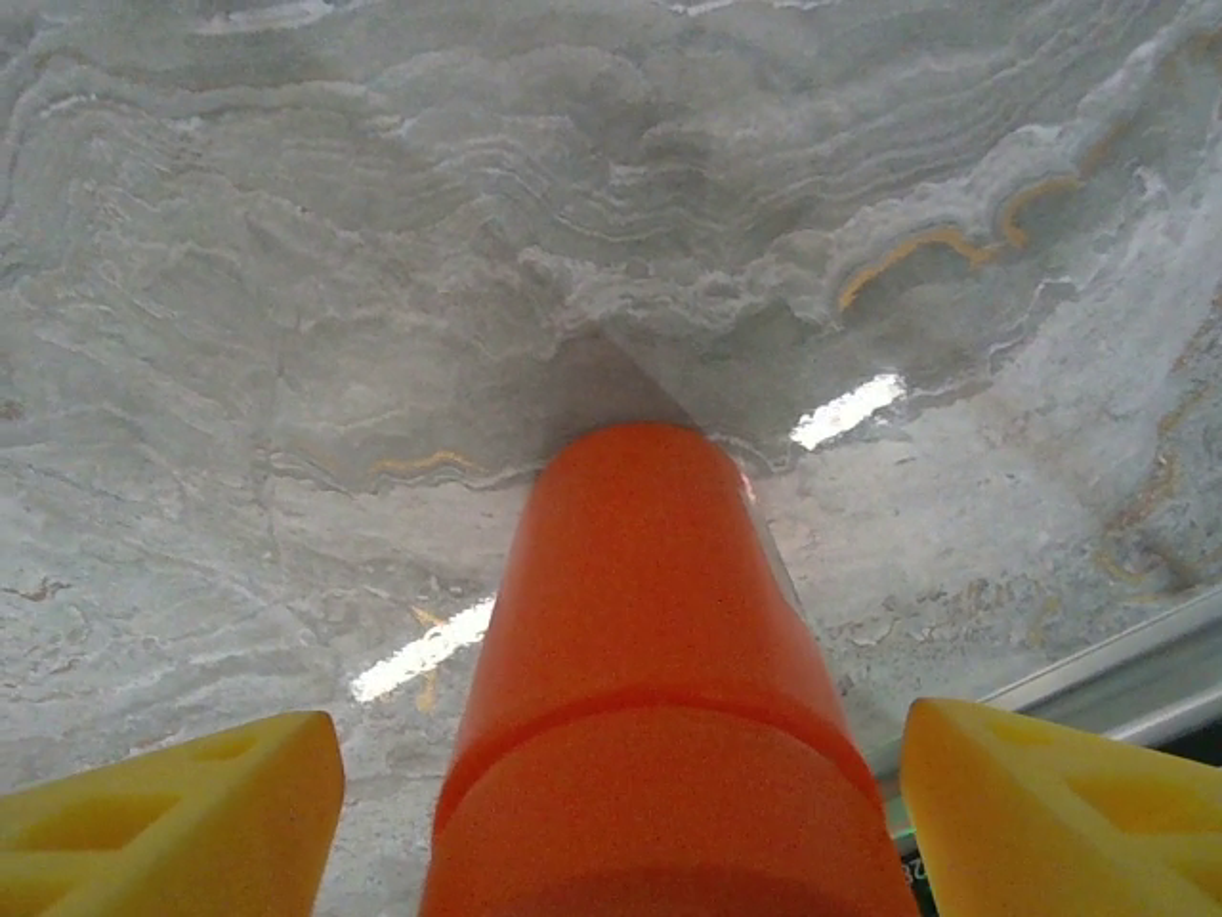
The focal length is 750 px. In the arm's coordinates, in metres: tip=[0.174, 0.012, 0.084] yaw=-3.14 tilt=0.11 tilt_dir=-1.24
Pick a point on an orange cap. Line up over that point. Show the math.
Orange cap: pixel (634, 602)
Where the gripper would land: (630, 506)
Gap right in the picture ≈ 0.001 m
Gap up in the picture ≈ 0.016 m (measured in the arm's xy plane; from this camera angle, the point appears below the landing spot)
Picture right, in the arm's axes = (cos(yaw), sin(yaw)) = (cos(-3.14), sin(-3.14)) = (-1.000, -0.002)
Picture up, in the arm's axes = (-sin(yaw), cos(yaw)) = (0.002, -1.000)
Move = gap right · picture right + gap up · picture up = 0.001 · (-1.000, -0.002) + 0.016 · (0.002, -1.000) = (-0.001, -0.016) m
New position = tip + move = (0.174, 0.012) + (-0.001, -0.016) = (0.173, -0.004) m
Length of the move = √((-0.001)² + (-0.016)²) = 0.016 m
Already lined up (within 0.02 m)? 0.016 < 0.02, so yes
